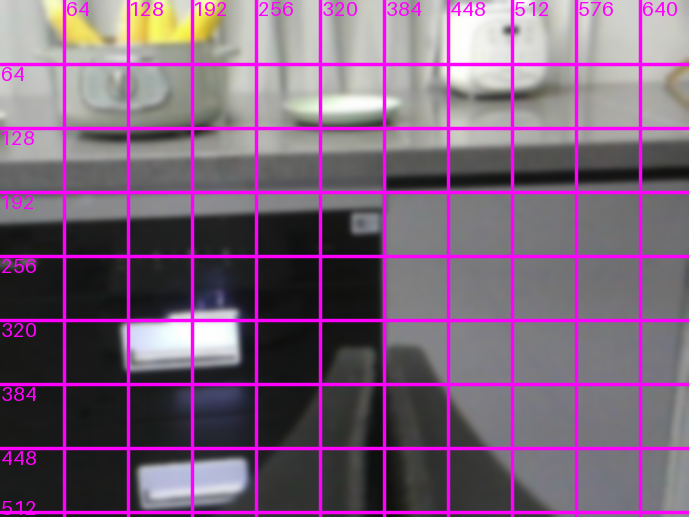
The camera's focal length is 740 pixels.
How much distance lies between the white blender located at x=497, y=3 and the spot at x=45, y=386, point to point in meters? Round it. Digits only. 1.01
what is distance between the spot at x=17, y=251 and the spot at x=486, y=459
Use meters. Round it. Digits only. 1.04
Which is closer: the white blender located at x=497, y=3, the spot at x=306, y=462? spot at x=306, y=462
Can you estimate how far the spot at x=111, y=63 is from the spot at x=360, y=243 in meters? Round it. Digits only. 0.42
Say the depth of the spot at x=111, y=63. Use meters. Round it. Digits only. 1.01
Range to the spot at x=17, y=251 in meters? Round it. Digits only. 1.02
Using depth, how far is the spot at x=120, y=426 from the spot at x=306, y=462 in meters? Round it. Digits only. 1.11
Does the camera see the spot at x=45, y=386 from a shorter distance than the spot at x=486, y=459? no
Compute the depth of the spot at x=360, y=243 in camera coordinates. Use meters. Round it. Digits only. 1.04
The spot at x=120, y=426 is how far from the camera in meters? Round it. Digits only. 1.12
